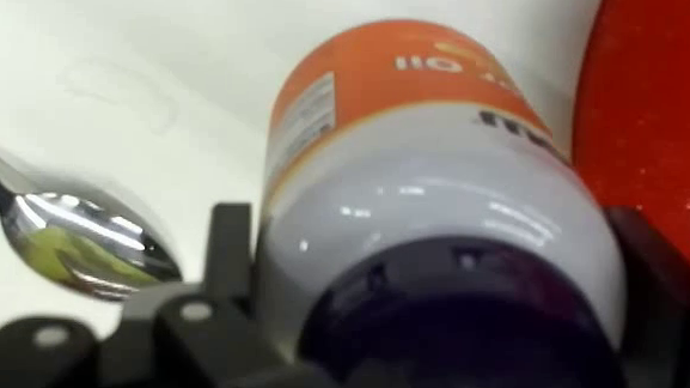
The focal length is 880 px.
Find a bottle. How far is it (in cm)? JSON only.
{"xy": [443, 286], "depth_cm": 11.8}
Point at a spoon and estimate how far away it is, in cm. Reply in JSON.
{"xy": [81, 244], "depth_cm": 30.2}
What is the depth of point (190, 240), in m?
0.298
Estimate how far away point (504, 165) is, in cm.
13.5
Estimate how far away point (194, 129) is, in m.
0.275
